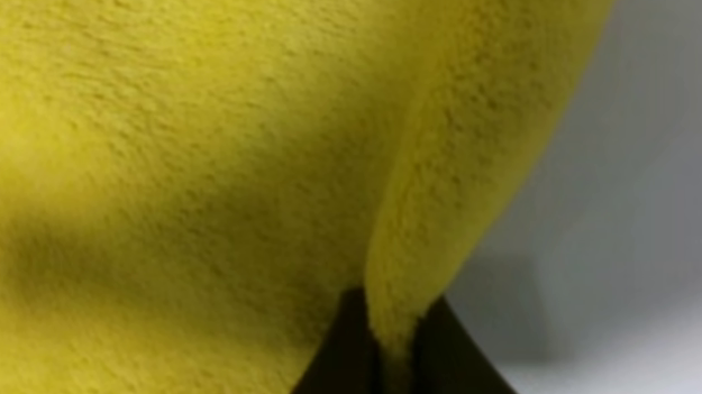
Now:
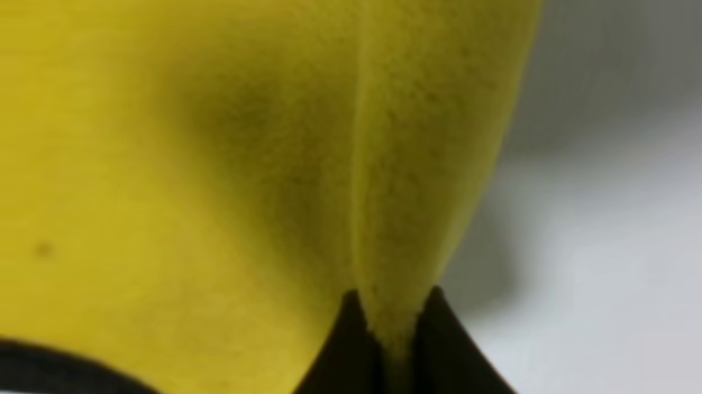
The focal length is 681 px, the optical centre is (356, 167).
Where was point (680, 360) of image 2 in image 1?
out of view
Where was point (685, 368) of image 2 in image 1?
out of view
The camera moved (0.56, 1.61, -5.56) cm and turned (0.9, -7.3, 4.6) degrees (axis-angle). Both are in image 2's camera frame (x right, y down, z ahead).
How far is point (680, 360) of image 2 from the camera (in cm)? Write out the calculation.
Match in image 1: out of view, so can't triangulate
Depth ≈ 17.0 cm
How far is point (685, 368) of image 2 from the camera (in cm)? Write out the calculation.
Match in image 1: out of view, so can't triangulate
Depth ≈ 17.0 cm
